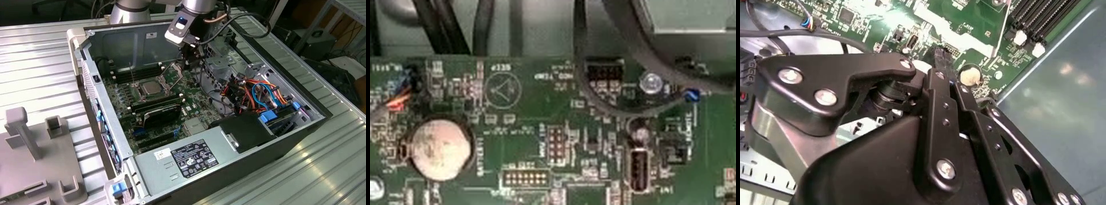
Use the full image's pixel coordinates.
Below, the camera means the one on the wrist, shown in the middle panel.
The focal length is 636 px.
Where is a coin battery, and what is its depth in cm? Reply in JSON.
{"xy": [442, 141], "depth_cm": 20.8}
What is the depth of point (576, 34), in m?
0.23
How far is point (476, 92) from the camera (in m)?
0.21
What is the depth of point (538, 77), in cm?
21.6
